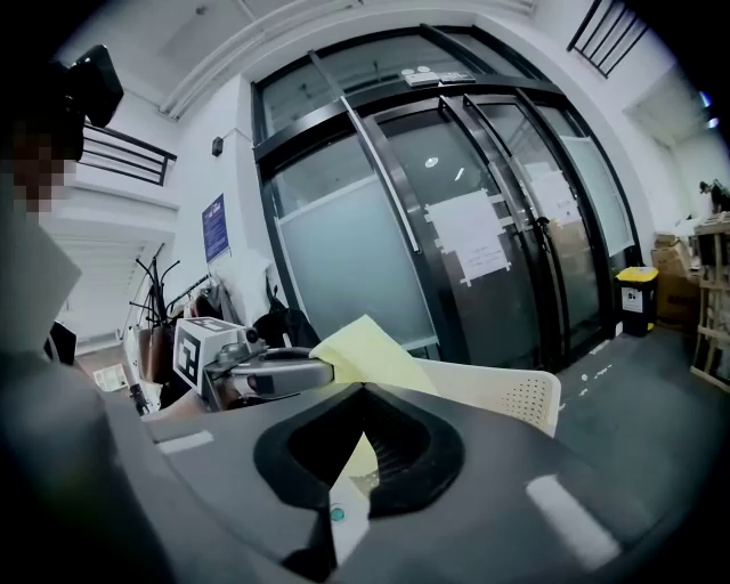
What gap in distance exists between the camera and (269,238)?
3.934 ft

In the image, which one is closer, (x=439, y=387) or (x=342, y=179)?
(x=439, y=387)

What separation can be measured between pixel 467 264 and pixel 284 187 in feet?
5.24

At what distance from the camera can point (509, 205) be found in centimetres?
91.2

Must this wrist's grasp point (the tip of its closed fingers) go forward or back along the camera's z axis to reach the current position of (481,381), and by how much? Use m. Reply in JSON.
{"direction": "forward", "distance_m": 0.139}

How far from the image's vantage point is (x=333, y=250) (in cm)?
123.1

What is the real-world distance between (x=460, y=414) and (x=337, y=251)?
1251 mm

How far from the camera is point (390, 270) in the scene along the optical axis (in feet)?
3.85

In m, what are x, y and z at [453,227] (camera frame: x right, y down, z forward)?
(0.585, -0.447, 1.036)

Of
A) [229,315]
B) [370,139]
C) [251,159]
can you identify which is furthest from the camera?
[251,159]

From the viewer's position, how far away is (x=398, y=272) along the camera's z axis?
1.16 m

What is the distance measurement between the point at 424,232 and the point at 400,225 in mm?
162

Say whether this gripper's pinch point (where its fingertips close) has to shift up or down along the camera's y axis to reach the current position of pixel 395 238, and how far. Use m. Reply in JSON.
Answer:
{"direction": "up", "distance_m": 0.437}

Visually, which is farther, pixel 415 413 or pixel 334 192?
pixel 334 192

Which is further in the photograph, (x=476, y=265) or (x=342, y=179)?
(x=342, y=179)

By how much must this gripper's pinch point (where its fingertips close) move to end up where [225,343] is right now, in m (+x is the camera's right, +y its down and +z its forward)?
(-0.154, 0.004, 0.058)

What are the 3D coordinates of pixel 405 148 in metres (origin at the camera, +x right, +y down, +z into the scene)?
(0.303, -1.101, 1.060)

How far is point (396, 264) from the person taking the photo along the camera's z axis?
116.2 cm

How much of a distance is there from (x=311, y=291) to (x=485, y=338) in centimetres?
130.4

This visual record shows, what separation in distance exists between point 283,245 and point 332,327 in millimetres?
765

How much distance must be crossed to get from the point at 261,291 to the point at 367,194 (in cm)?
96.8

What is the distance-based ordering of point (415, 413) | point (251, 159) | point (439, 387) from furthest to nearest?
point (251, 159)
point (439, 387)
point (415, 413)

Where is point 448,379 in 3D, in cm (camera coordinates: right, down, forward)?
(16.5, 16.7, 30.4)

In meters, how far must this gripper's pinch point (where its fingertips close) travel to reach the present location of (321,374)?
0.06

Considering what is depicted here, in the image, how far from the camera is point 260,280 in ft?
2.53

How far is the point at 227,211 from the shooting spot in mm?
969

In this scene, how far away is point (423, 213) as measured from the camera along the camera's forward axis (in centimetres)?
106.2
